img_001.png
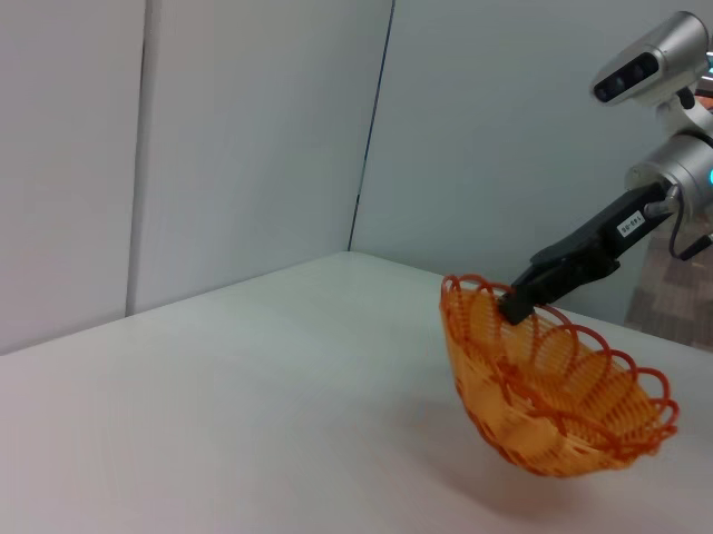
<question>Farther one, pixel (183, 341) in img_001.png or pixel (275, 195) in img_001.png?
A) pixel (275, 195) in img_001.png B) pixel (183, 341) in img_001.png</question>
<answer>A</answer>
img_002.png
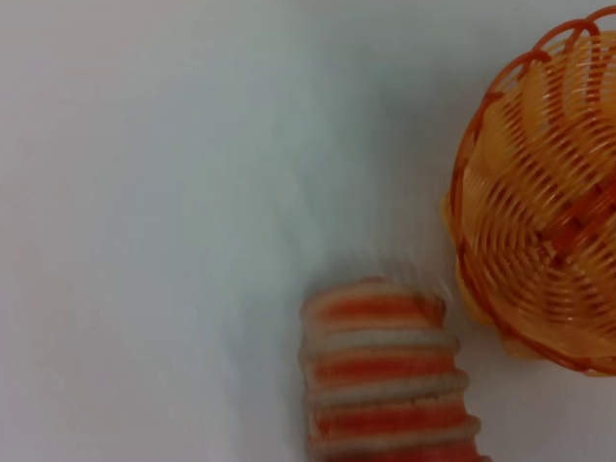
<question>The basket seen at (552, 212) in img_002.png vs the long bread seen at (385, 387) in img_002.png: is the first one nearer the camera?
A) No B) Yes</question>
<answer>A</answer>
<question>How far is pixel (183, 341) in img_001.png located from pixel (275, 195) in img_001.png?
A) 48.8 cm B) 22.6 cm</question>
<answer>B</answer>
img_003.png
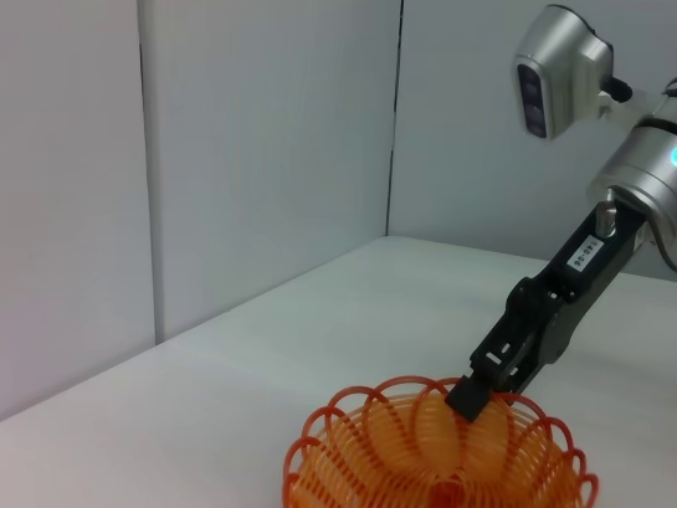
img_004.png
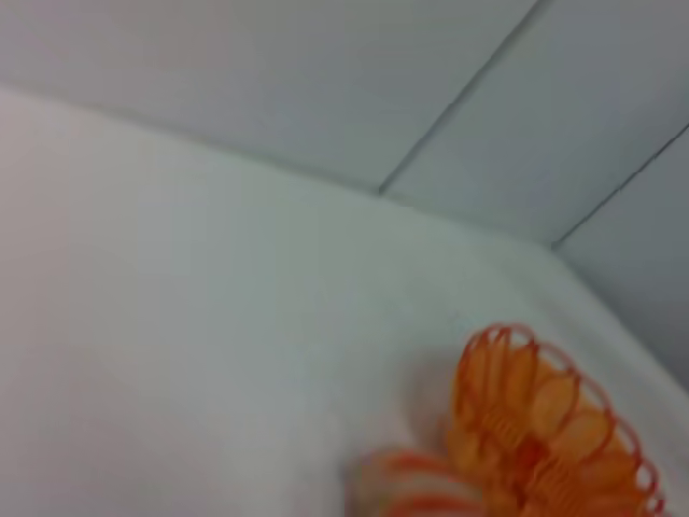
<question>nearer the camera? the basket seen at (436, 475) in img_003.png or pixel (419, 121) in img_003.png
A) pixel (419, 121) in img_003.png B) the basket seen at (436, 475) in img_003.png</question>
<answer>B</answer>
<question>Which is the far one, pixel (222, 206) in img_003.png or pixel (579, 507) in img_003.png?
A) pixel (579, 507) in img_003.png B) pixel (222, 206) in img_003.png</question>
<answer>B</answer>
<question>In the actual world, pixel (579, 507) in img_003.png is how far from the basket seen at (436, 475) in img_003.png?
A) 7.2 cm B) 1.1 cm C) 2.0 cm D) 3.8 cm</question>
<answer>A</answer>
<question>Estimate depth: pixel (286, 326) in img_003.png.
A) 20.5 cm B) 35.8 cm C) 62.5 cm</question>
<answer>C</answer>
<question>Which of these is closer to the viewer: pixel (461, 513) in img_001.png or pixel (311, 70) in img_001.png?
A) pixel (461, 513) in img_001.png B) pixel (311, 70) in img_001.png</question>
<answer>A</answer>
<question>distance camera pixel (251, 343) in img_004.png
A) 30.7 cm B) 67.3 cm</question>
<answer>A</answer>
